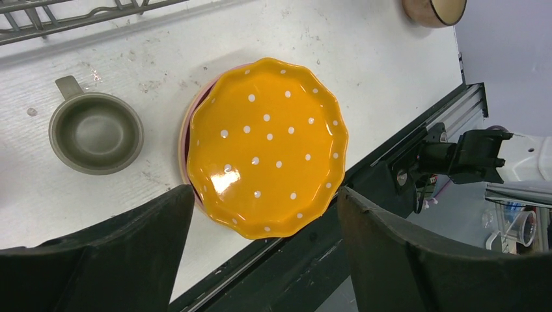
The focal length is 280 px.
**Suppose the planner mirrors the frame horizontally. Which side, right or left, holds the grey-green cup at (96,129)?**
Right

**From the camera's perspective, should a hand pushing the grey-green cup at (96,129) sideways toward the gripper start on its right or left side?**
Left

